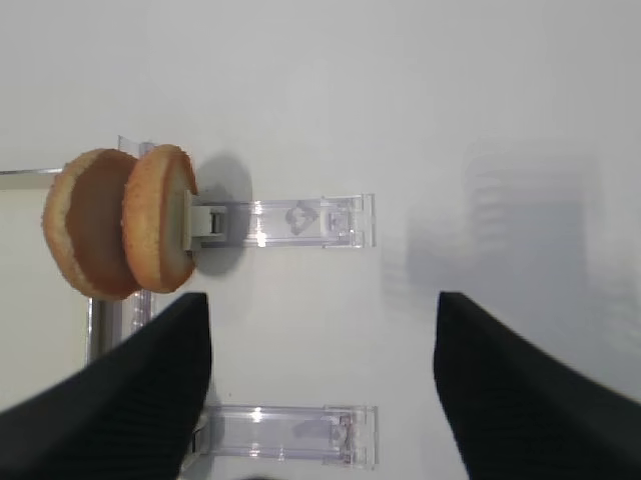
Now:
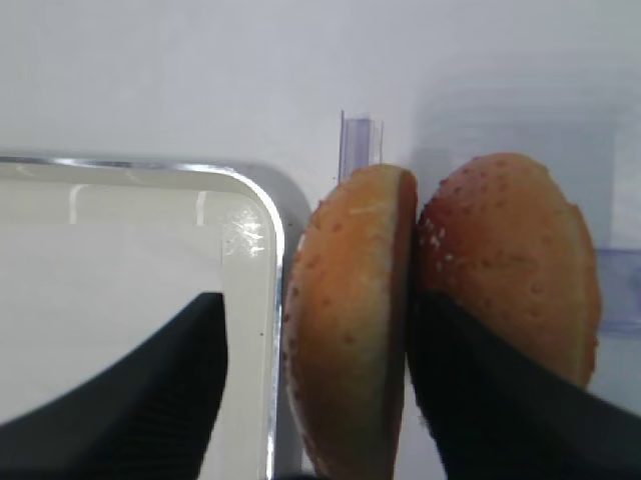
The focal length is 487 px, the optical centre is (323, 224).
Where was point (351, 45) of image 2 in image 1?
[138, 105]
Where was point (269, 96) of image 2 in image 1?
[97, 134]
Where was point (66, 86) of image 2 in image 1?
out of view
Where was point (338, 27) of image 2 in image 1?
[131, 96]
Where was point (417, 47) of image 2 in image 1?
[171, 104]
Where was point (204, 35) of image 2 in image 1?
[63, 104]
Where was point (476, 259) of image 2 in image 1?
[128, 183]
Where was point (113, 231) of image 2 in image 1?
[13, 214]
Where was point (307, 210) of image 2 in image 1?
hidden
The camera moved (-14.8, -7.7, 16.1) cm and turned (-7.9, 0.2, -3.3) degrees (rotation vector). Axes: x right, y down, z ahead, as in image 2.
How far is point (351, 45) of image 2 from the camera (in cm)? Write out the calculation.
Match in image 1: (138, 105)
Lens distortion: small
With the camera's turn undone = (138, 105) rotated by (7.9, -0.2, 3.3) degrees = (137, 19)
Disparity in x = 137 − 351 = -214 px
Pixels from centre = 137 − 323 = -186 px
Depth = (focal length × move right − pixels from centre × move ahead) / disparity = (487 × (-14.8) − (-186) × 16.1) / (-214) = (-7207.6 − (-2994.6)) / (-214) = -4213 / (-214) = 19.7 cm
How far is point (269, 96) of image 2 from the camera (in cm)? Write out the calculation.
Match in image 1: (97, 134)
Lens distortion: small
With the camera's turn undone = (97, 134) rotated by (7.9, -0.2, 3.3) degrees = (94, 48)
Disparity in x = 94 − 269 = -175 px
Pixels from centre = 94 − 323 = -229 px
Depth = (focal length × move right − pixels from centre × move ahead) / disparity = (487 × (-14.8) − (-229) × 16.1) / (-175) = (-7207.6 − (-3686.9)) / (-175) = -3520.7 / (-175) = 20.1 cm
